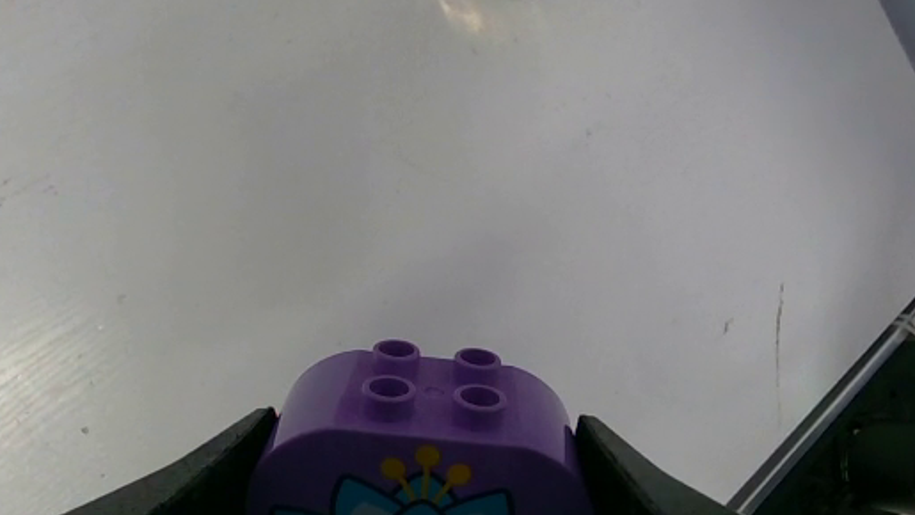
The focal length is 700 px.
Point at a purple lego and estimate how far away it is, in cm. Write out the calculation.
Position in the image: (418, 480)
Endpoints: (259, 460), (583, 489)
Size in pixels = √((583 − 259)² + (489 − 460)²) = 325 px
Physical size ≈ 5.4 cm
Distance = focal length × physical size / size in pixels = 700 × 5.4 / 325 = 11.6 cm
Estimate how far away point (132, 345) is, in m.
0.33
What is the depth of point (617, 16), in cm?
43.0
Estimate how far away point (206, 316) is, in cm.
34.2
